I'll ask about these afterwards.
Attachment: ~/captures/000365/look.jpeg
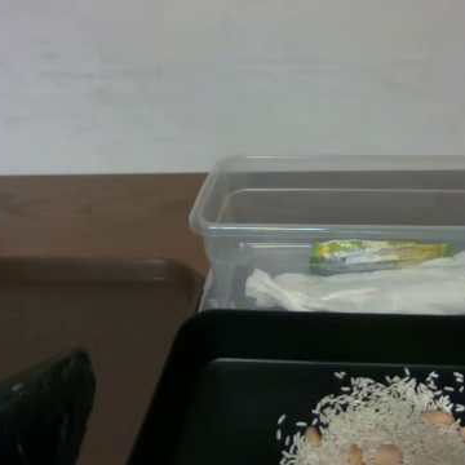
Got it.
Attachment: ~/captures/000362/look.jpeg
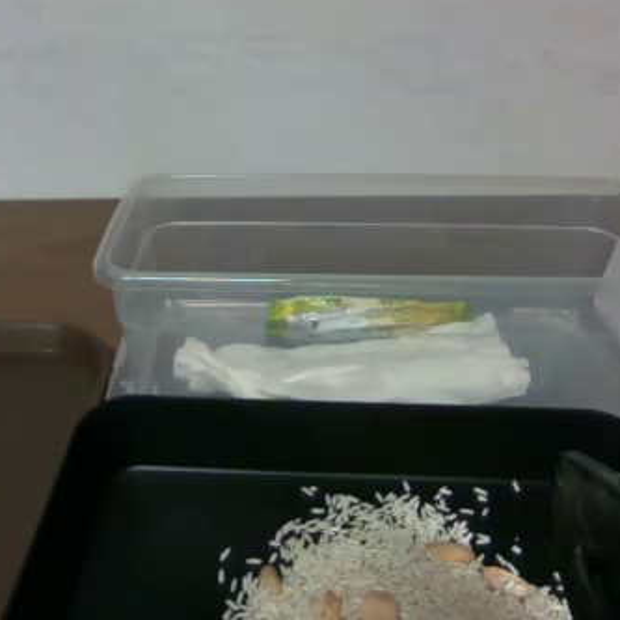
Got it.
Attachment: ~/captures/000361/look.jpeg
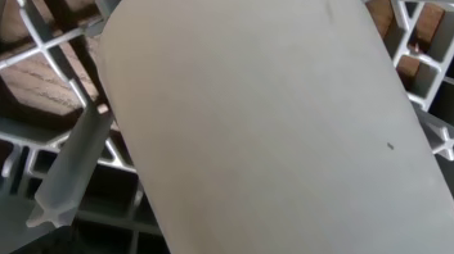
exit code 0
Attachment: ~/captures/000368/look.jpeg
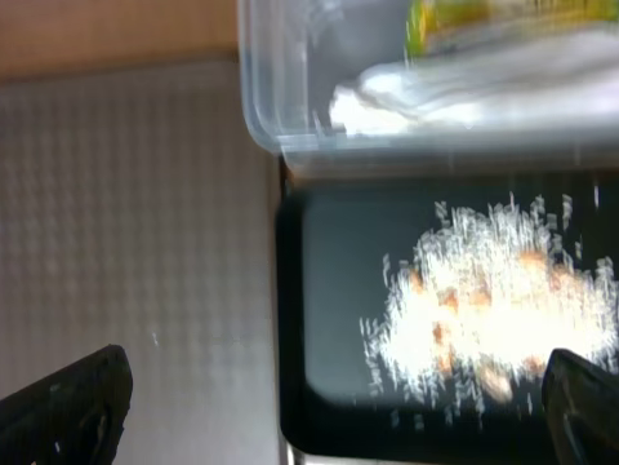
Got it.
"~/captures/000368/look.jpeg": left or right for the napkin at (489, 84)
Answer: Right
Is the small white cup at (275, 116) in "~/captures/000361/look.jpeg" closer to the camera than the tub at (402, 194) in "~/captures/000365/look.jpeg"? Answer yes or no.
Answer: Yes
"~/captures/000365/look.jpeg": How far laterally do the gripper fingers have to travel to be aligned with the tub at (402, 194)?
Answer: 100mm right
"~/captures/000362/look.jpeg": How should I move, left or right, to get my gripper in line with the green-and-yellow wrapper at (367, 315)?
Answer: Right
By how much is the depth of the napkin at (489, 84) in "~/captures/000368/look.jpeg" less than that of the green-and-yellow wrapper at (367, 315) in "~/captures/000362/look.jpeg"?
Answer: 116mm
